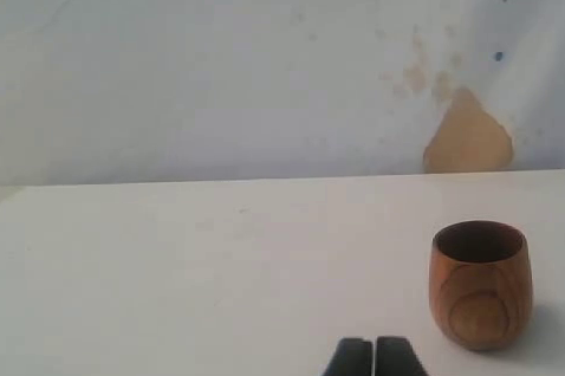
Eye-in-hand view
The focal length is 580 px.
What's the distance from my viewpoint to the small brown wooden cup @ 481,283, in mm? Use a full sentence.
Seen from the camera, the small brown wooden cup @ 481,283 lies at a depth of 388 millimetres.

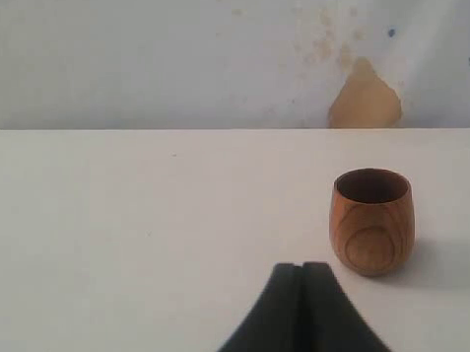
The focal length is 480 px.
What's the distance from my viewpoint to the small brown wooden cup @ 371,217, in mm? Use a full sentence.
Seen from the camera, the small brown wooden cup @ 371,217 lies at a depth of 396 millimetres.

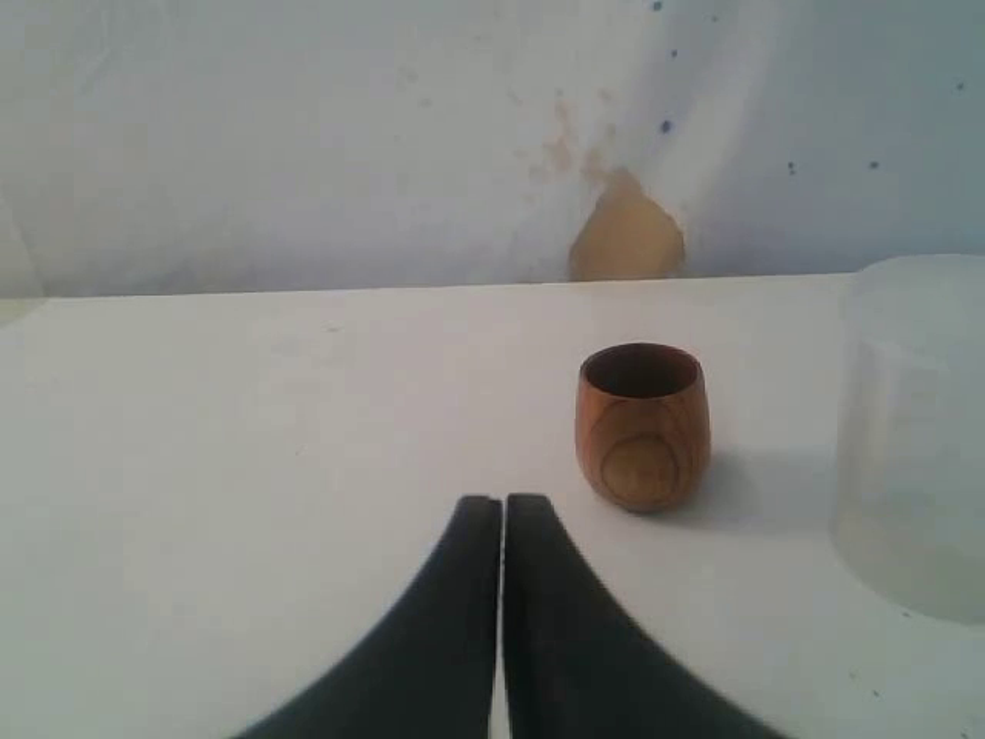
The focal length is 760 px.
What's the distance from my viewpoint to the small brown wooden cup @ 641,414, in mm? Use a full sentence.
Seen from the camera, the small brown wooden cup @ 641,414 lies at a depth of 387 millimetres.

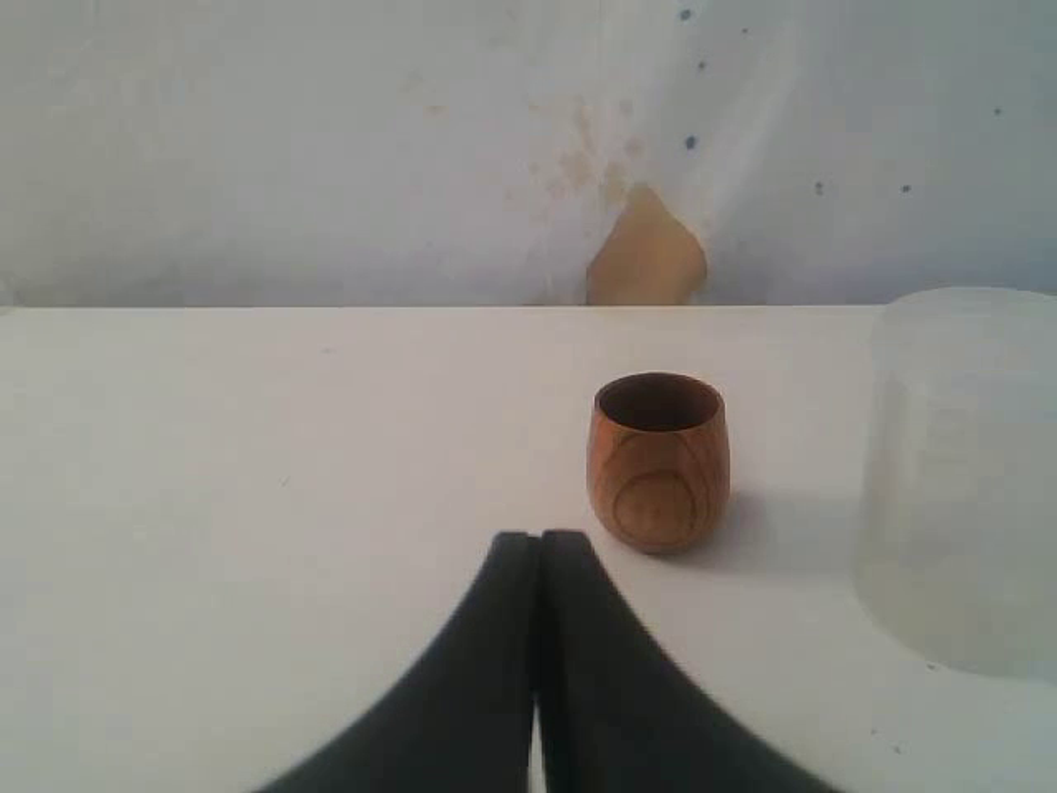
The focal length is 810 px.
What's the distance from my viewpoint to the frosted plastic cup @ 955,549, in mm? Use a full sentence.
Seen from the camera, the frosted plastic cup @ 955,549 lies at a depth of 338 millimetres.

